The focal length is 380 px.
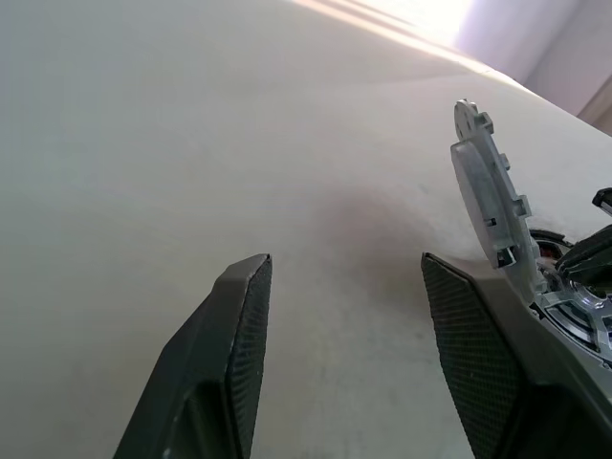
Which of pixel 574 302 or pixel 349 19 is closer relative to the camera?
pixel 574 302

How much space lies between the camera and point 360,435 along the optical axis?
0.137m

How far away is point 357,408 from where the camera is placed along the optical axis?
145 mm

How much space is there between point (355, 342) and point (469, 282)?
10.1cm

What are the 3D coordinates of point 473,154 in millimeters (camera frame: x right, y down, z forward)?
(71, -34, 162)

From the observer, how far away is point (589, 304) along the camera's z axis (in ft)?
0.672

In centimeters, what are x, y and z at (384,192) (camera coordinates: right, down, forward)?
(5.3, -2.7, 26.1)

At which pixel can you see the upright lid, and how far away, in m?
(488, 196), 0.164 m

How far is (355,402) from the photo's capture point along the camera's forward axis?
0.481 feet

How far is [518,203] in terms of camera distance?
15.7cm

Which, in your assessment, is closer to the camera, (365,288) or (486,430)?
(486,430)

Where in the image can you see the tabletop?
(190,143)

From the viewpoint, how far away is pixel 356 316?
0.178 m

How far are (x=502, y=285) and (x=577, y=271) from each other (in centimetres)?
16.9

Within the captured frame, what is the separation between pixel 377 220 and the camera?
0.235 m

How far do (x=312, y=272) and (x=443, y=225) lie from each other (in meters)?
0.114

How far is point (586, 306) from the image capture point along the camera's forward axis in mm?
205

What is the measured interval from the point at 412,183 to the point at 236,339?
9.49 inches

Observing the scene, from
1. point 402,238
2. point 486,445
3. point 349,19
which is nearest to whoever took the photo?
point 486,445
